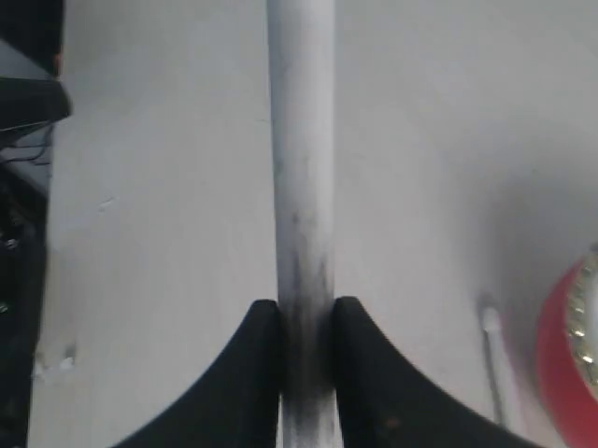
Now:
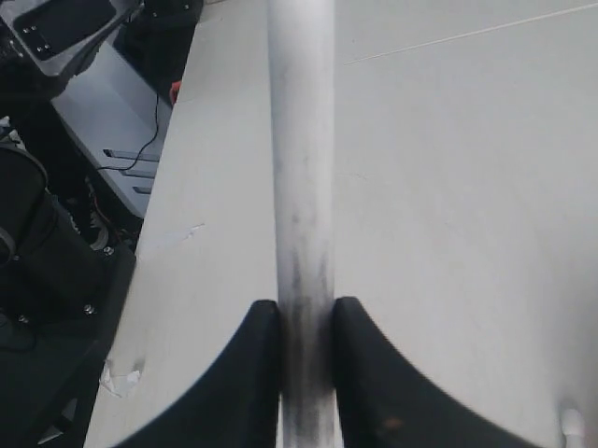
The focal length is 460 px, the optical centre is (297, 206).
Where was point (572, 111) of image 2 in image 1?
[467, 20]
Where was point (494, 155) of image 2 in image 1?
[398, 76]
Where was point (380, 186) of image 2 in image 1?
hidden
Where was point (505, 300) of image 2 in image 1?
[421, 216]
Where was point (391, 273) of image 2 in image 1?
hidden
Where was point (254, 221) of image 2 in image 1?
[169, 184]
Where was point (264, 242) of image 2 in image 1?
[183, 203]
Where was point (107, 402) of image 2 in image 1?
[44, 396]
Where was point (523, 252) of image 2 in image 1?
[433, 167]
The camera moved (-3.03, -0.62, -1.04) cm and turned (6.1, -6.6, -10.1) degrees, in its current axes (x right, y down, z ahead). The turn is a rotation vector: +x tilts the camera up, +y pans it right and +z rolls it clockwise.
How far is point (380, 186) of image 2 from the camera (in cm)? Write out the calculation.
Same point in image 1: hidden, so can't triangulate
Depth by eye ~ 52.2 cm
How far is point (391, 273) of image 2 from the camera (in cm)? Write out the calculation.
Same point in image 1: hidden, so can't triangulate
Depth by eye ~ 43.8 cm
